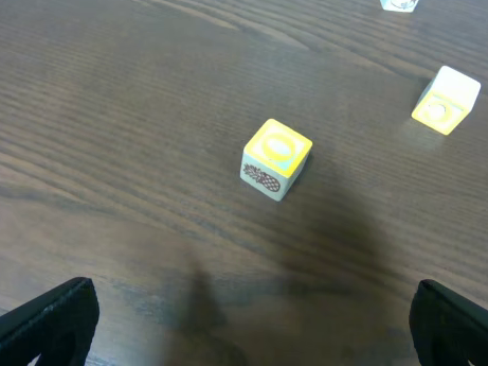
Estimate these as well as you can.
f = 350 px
When swapping the block near <277, 147> and the cream cube near <404, 3>, which object travels toward the right of the frame: the cream cube near <404, 3> or the block near <277, 147>?
the block
If the aim is to nudge the block near <277, 147> so it ends up further from the cream cube near <404, 3>, should the gripper contact the block near <277, 147> on its right or left side from the camera's perspective?
right
